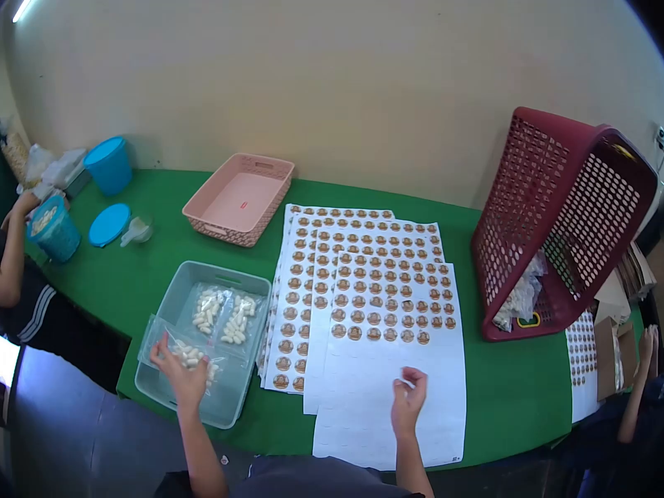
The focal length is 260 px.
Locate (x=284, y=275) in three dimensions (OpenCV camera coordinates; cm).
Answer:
(-11.3, 6.4, 60.2)

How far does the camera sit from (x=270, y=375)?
458mm

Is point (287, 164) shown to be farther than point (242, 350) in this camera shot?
Yes

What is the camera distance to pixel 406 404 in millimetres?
335

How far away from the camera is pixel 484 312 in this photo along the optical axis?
1.715 ft

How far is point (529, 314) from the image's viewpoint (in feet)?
1.75

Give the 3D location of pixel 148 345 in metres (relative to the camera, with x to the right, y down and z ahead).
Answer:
(-0.341, 0.187, 0.361)

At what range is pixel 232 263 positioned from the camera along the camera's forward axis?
62.1 centimetres

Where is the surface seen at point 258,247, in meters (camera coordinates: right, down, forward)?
(-0.191, -0.003, 0.647)

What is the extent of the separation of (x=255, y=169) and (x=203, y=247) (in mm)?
328

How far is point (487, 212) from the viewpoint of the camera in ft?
1.92

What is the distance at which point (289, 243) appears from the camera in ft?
2.16

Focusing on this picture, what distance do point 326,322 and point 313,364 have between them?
0.10m

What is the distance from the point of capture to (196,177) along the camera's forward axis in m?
0.74

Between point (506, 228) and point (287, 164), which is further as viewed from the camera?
point (287, 164)

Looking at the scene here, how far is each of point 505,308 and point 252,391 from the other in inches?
24.67

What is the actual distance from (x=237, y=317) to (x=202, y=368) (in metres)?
0.18

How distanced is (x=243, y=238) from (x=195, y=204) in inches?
7.48

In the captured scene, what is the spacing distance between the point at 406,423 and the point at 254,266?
48.6cm

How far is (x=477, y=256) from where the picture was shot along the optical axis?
2.088ft
